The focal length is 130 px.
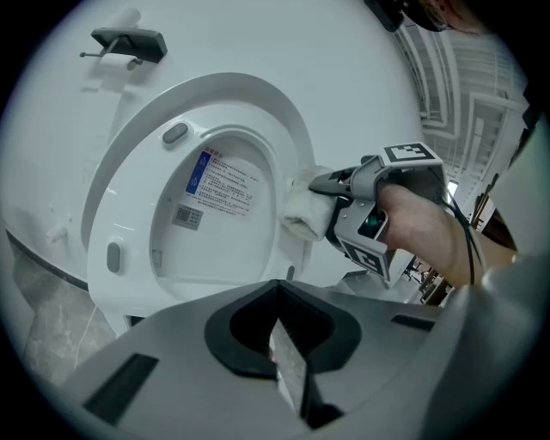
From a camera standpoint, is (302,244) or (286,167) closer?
(286,167)

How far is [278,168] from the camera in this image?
0.243 meters

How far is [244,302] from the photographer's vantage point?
0.071 meters

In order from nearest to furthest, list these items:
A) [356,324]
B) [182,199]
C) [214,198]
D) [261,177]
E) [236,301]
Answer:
1. [356,324]
2. [236,301]
3. [182,199]
4. [214,198]
5. [261,177]

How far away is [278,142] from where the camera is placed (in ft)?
0.896

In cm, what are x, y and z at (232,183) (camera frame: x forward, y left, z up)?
(24.6, 8.5, 7.1)

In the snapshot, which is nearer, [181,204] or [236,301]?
[236,301]

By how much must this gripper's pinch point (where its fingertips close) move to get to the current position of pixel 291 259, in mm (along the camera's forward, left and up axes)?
(160, -27, -33)

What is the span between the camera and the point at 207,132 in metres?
0.159

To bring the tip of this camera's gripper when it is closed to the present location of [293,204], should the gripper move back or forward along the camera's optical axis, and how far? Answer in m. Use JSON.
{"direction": "forward", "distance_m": 0.093}

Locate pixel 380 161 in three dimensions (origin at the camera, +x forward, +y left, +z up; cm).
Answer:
(11.5, -11.8, 6.5)

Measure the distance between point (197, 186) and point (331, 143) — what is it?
1.763 ft

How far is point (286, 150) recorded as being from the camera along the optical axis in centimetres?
28.8

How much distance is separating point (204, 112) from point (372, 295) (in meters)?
1.798

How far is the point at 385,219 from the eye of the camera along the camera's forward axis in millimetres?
110

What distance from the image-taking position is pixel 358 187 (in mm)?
123

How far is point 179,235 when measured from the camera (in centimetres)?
20.9

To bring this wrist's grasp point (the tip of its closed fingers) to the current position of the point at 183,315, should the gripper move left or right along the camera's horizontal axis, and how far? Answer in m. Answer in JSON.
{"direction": "left", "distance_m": 0.057}

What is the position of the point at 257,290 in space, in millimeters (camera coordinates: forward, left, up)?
(88, 13, -53)

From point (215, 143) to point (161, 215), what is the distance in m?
0.160

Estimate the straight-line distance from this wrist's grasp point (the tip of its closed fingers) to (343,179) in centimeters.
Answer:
15.5

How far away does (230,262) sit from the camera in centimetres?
28.1

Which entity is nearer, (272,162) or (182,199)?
(182,199)

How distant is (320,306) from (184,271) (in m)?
0.274

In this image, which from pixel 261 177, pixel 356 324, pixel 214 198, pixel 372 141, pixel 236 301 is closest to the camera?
pixel 356 324

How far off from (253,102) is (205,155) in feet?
0.513

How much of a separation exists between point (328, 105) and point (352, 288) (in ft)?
4.817
